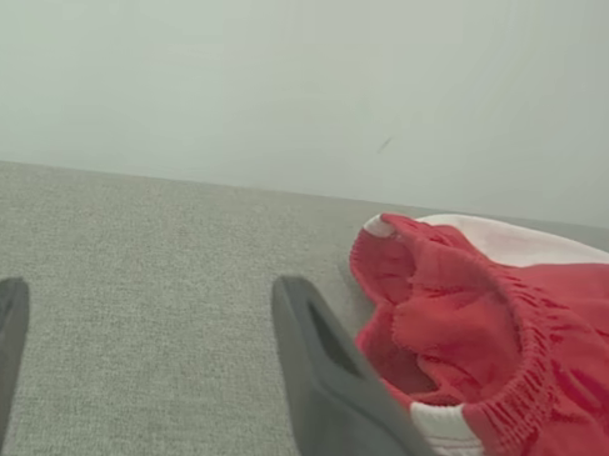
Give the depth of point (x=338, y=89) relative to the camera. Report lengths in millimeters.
About 647 mm.

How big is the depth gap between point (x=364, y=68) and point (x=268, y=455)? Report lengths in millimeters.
About 410 mm.

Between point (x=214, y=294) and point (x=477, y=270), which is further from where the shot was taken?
Point (x=214, y=294).

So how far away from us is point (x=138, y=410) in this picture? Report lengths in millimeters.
About 235 mm.

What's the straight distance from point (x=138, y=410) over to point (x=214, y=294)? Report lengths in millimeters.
About 94 mm.

